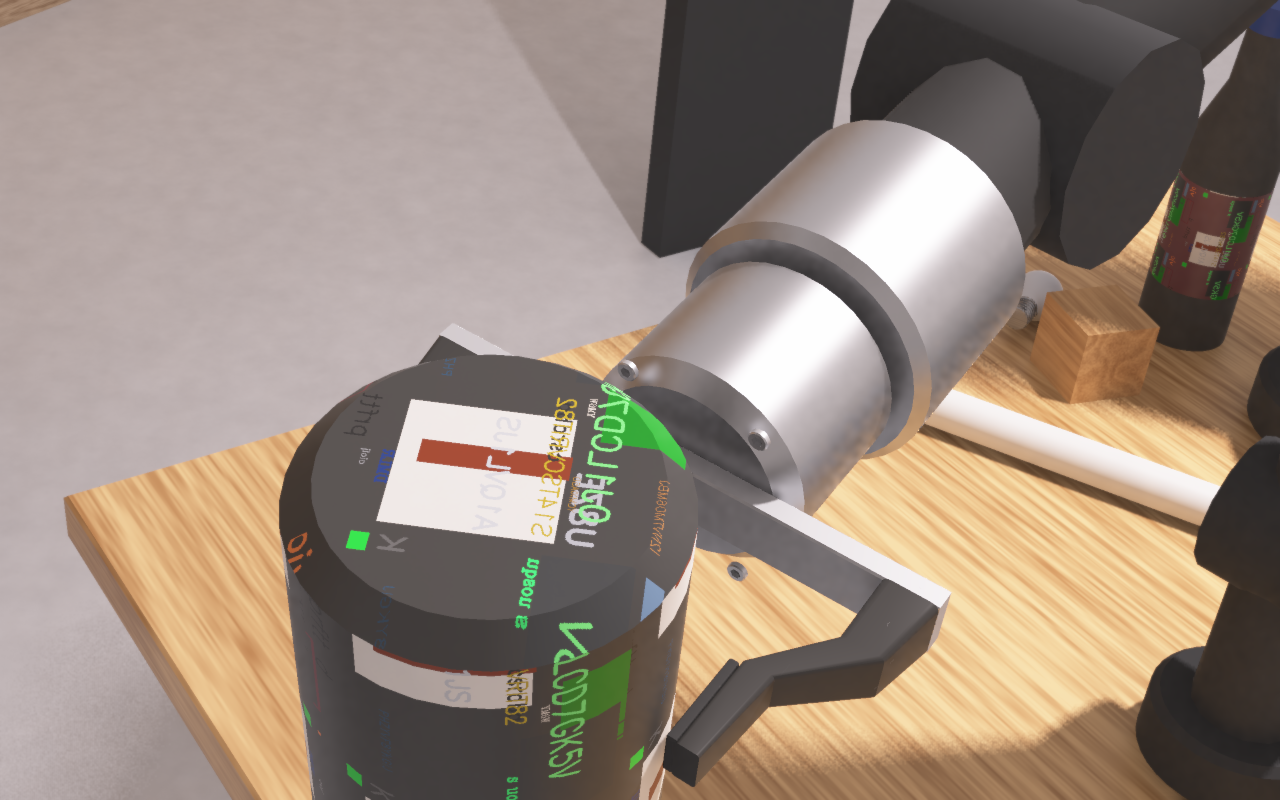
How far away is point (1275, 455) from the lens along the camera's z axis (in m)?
0.782

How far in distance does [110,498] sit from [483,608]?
0.704 m

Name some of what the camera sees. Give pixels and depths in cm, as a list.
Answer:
- bulb (1033, 298): 116.0 cm
- cube (1094, 343): 108.4 cm

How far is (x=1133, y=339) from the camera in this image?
3.584ft

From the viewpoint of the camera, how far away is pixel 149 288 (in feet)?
8.891

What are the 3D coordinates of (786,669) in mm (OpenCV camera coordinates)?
(29, 54, 358)

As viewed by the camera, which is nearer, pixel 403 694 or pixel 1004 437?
pixel 403 694

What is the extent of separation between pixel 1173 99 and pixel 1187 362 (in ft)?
2.315

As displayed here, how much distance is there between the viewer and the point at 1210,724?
2.729ft

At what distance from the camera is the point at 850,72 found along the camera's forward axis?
3601 mm

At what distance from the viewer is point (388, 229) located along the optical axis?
2.920 metres

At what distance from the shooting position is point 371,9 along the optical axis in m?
3.645

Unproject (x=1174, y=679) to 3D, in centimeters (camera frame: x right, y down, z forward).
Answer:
(25.7, 13.4, 85.5)

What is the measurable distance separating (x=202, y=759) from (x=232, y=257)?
107.1 cm

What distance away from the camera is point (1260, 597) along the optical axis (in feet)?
2.583

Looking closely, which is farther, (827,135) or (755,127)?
(755,127)

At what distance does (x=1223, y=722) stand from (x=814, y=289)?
0.510 metres

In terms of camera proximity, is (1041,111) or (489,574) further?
(1041,111)
